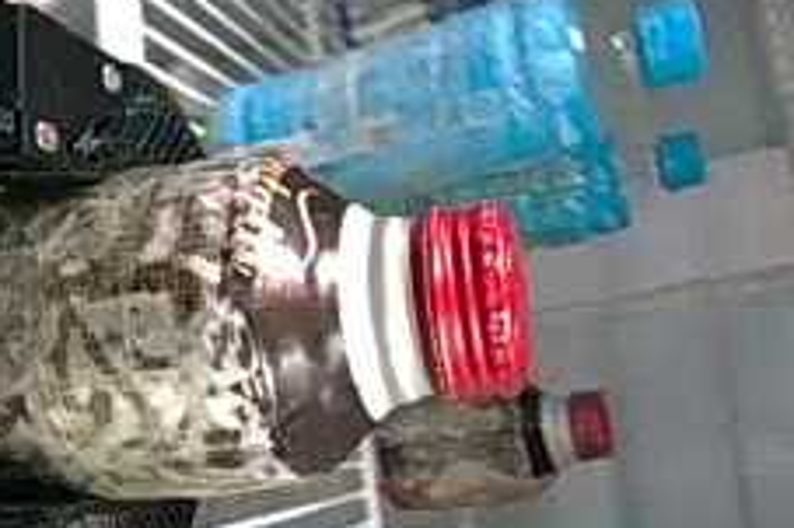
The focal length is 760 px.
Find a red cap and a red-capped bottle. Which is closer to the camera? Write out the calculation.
Red cap: at (466, 239), depth ~ 14.2 cm
Red-capped bottle: at (484, 452), depth ~ 40.5 cm
Depths: 14.2 < 40.5
Answer: red cap
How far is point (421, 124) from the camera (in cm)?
30.1
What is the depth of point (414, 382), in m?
0.146
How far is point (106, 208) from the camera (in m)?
0.137
